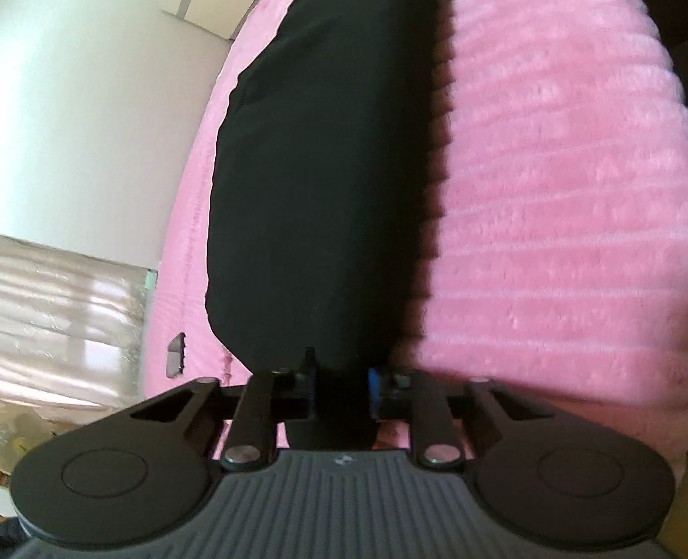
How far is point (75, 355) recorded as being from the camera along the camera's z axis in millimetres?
2033

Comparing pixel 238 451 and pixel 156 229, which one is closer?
pixel 238 451

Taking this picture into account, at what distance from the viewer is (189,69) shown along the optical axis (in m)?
1.450

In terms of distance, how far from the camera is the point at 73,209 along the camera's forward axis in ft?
4.130

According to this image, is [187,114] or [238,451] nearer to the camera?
[238,451]

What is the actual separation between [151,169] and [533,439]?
1.791 metres

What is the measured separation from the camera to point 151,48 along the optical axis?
1.306m

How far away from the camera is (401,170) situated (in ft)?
0.532

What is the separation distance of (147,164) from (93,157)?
11.72 inches

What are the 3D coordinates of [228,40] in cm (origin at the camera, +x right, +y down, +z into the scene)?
(-64.2, -134.0, 152.3)

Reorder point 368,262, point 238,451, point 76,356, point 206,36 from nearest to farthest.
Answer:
1. point 238,451
2. point 368,262
3. point 206,36
4. point 76,356

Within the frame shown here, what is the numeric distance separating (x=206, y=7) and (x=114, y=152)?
2.878ft

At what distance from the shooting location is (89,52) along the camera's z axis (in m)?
1.118

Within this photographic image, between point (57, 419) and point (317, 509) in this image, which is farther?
point (57, 419)

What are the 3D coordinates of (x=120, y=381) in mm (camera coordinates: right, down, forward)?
(-1759, 796, 2232)

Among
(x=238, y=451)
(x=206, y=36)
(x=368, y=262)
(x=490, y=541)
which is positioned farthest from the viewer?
(x=206, y=36)

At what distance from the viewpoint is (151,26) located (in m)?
1.266

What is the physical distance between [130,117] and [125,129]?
6.7 centimetres

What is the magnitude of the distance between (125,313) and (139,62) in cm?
176.4

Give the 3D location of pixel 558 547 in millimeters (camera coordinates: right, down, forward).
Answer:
(34, 42, 34)

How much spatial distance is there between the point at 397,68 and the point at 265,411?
17.8 cm

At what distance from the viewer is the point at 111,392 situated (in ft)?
7.183

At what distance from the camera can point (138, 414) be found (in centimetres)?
7.4
